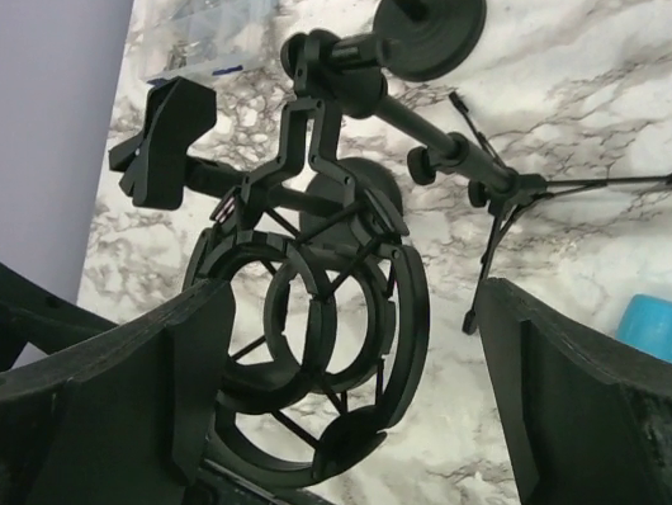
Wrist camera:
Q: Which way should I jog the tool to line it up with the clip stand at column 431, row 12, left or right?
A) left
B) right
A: B
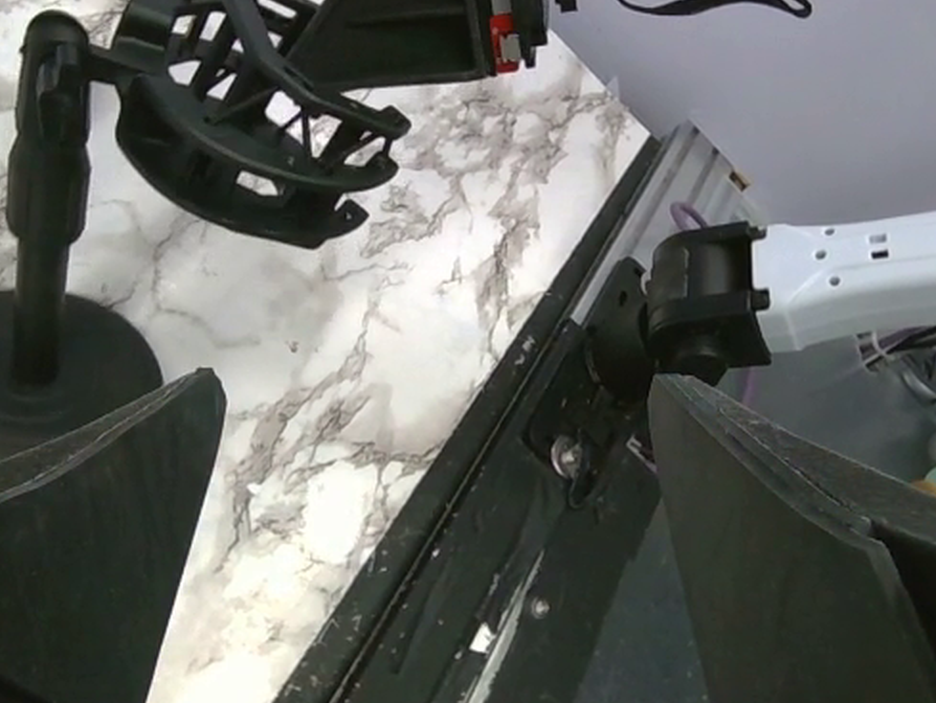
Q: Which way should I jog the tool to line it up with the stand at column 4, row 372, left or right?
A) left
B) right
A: A
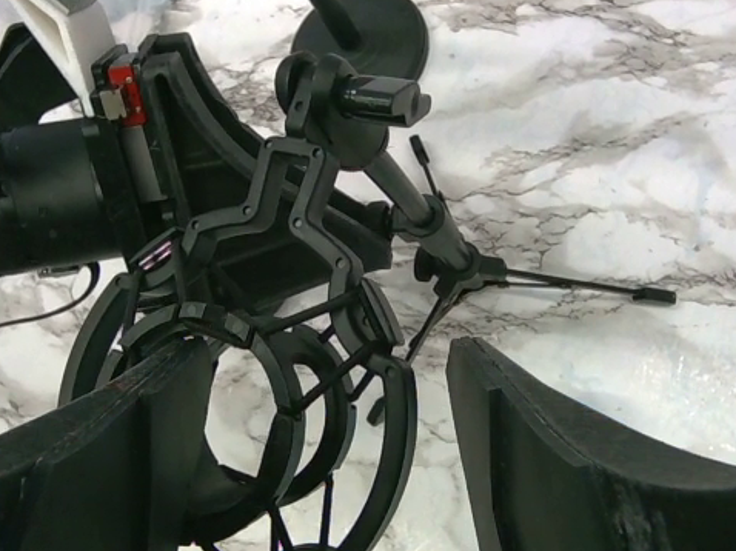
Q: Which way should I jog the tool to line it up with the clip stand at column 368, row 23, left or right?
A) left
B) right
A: B
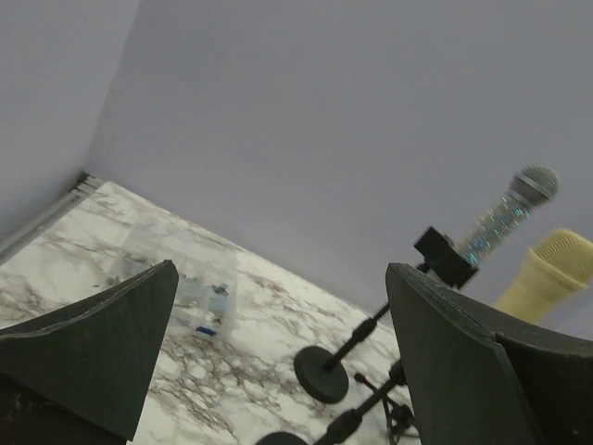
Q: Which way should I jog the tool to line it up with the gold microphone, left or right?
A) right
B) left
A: A
